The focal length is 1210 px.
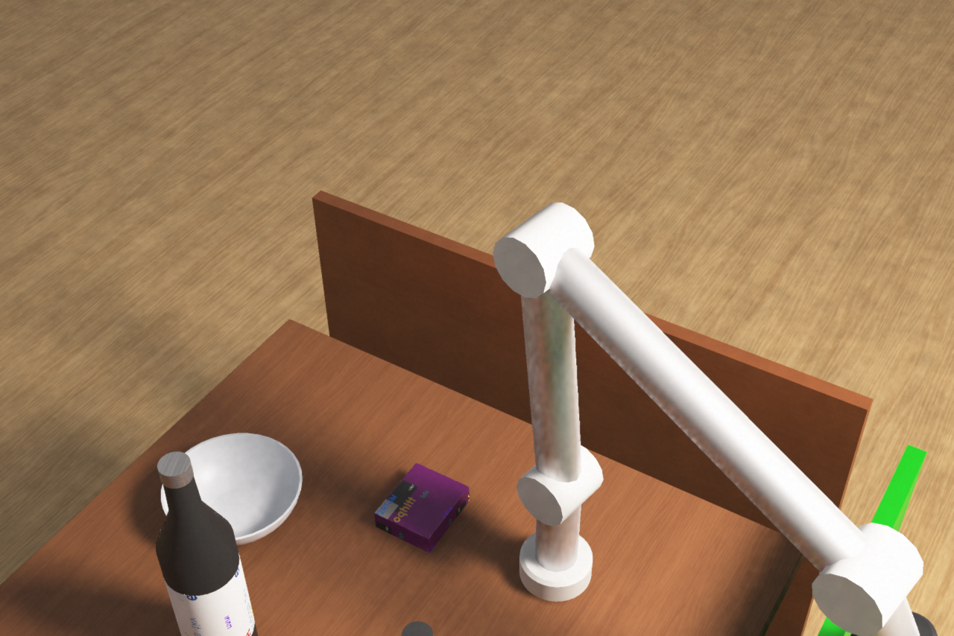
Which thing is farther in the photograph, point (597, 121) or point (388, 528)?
point (597, 121)

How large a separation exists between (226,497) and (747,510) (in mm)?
660

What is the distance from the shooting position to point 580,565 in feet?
4.39

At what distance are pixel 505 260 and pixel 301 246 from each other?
1.80 metres

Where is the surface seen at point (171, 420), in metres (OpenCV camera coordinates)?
(-0.609, 0.205, 2.411)

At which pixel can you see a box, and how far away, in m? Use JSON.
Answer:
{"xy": [422, 507], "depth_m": 1.412}

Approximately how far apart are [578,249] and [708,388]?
168mm

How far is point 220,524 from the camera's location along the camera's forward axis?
1.17 meters

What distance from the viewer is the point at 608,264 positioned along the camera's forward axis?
9.053ft

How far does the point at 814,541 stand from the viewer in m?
0.97

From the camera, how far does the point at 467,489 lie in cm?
143.4

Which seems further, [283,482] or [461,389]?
[461,389]

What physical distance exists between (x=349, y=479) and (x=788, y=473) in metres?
0.65

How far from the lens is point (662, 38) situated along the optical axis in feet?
11.56

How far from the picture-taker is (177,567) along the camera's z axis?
1.15m

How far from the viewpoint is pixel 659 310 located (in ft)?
8.66

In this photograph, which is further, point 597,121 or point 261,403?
point 597,121

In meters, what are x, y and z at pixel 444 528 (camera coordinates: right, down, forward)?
(-0.038, 0.246, 1.411)
